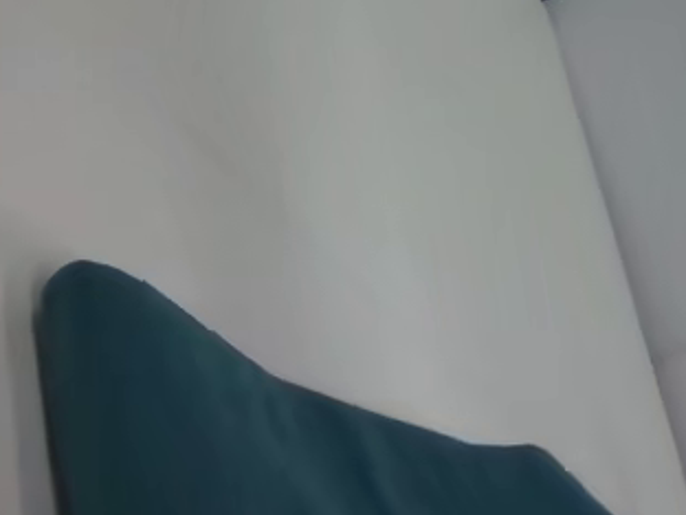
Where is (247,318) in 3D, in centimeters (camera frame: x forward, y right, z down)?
(43.3, -3.0, 1.9)

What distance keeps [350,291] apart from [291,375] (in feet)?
0.27

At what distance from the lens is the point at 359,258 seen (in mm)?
547

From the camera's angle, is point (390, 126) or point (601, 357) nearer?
point (390, 126)

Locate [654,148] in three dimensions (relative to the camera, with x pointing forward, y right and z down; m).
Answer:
(1.122, 0.263, -0.092)

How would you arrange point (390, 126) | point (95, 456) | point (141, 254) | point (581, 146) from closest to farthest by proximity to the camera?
point (95, 456), point (141, 254), point (390, 126), point (581, 146)

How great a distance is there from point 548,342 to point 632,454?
12.5 centimetres

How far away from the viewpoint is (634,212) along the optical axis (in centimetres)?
110.7

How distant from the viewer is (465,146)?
0.78 m

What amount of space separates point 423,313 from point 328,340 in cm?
11.3

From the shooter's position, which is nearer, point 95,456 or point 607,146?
point 95,456

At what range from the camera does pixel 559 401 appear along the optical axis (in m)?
0.74

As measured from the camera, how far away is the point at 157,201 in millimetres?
407

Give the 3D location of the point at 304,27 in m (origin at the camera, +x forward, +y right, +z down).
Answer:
(0.597, -0.017, -0.103)

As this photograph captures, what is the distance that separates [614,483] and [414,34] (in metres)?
0.29

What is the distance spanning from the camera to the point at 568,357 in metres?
0.80

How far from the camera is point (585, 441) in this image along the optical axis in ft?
2.50

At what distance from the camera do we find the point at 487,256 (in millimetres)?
725

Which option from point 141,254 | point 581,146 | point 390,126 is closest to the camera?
point 141,254

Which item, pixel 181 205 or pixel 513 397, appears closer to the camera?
pixel 181 205

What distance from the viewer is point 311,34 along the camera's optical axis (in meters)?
0.60

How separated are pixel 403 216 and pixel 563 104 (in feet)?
1.82

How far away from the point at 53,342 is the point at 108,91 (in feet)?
0.35
